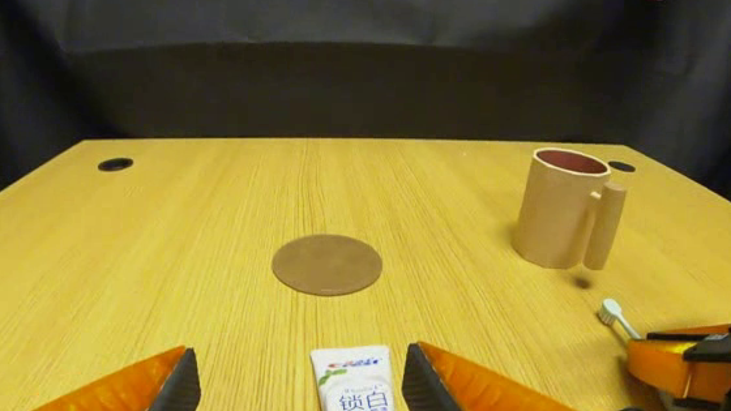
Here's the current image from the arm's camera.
**Report the point-to-point distance between the desk at (102,268) and point (367,30).**
52.7 cm

**Is point (402,242) or is the cup at (567,208) the farther one from the camera?**
point (402,242)

**Which sits in front relative to the camera, point (153,111) or the desk at (102,268)?**
the desk at (102,268)

**Estimate the distance between the camera and the round brown coaster at (325,265).**
32.9 cm

**Report the depth value at point (479,285).**
31.3 cm

